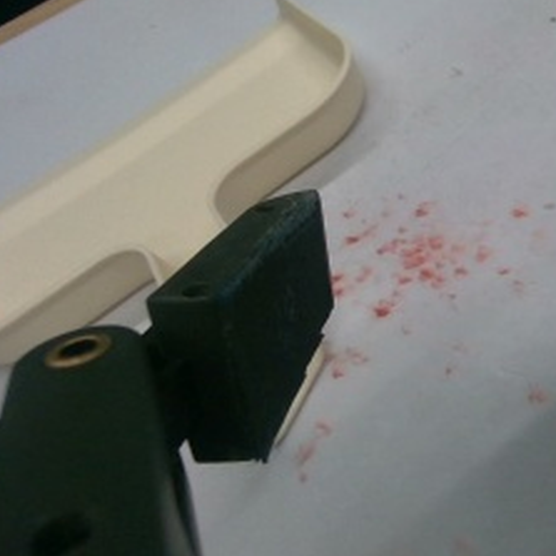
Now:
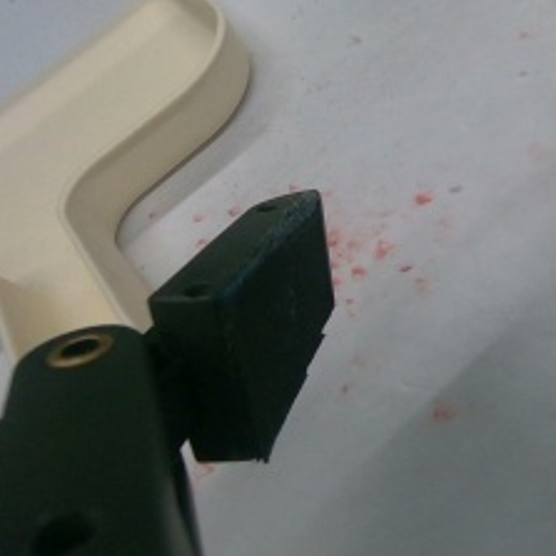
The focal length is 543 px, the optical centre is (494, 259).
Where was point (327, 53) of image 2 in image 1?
[432, 83]
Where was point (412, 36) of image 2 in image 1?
[509, 72]
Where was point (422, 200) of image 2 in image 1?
[519, 214]
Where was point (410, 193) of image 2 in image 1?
[507, 207]
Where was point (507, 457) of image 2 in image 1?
out of view
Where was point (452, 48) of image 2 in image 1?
[546, 84]
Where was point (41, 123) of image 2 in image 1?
[177, 129]
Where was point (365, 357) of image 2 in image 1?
[466, 345]
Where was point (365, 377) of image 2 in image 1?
[466, 362]
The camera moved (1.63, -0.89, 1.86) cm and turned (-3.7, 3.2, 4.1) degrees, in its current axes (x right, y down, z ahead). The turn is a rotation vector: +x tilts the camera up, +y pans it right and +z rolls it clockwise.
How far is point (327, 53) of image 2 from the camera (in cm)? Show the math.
Match in image 1: (432, 83)
Lens distortion: small
Corrected for the turn = (432, 83) rotated by (3.7, -3.2, -4.1) degrees = (385, 48)
Disparity in x = 385 - 327 = 58 px
Pixels from centre = 385 - 494 = -109 px
Depth = (focal length * move right - pixels from centre * move ahead) / disparity = (543 * 1.63 - (-109) * 1.86) / 58 = (885.09 - (-202.74)) / 58 = 1087.83 / 58 = 18.8 cm
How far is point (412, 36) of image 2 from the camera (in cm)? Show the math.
Match in image 1: (509, 72)
Lens distortion: small
Corrected for the turn = (509, 72) rotated by (3.7, -3.2, -4.1) degrees = (464, 32)
Disparity in x = 464 - 412 = 52 px
Pixels from centre = 464 - 494 = -30 px
Depth = (focal length * move right - pixels from centre * move ahead) / disparity = (543 * 1.63 - (-30) * 1.86) / 52 = (885.09 - (-55.8)) / 52 = 940.89 / 52 = 18.1 cm
